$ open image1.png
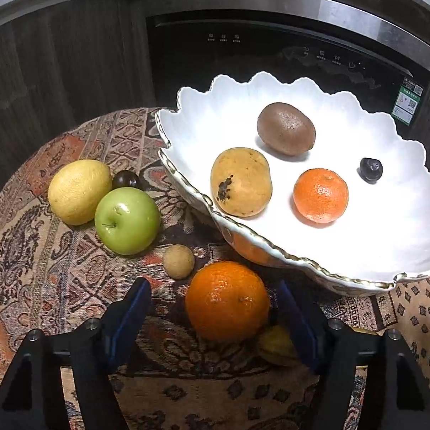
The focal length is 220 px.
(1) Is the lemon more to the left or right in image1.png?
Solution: left
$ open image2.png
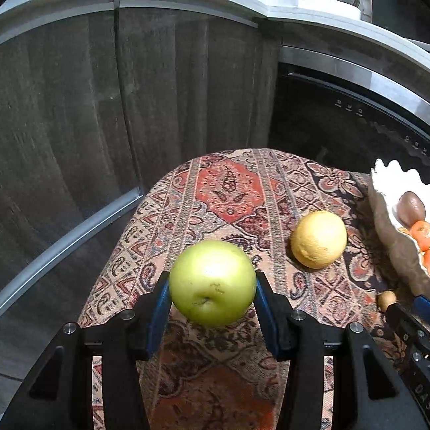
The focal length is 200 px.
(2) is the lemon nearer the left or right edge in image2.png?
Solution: right
